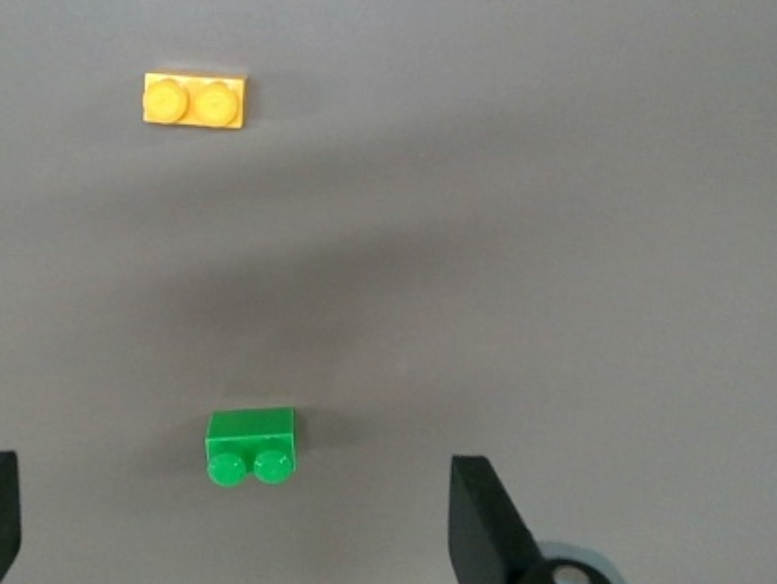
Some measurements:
Rejecting the object shown higher in the frame, which of the yellow block at <189, 100> or the green two-stud brick at <247, 441> would be chosen?
A) the green two-stud brick
B) the yellow block
A) the green two-stud brick
If I add a logo on one half, which half makes it overlap the green two-stud brick at <247, 441>, right or left?
A) right
B) left
B) left
If grasping right here misses the yellow block at <189, 100>, should the retry be further to the right or left in the camera view?
A) right
B) left
B) left
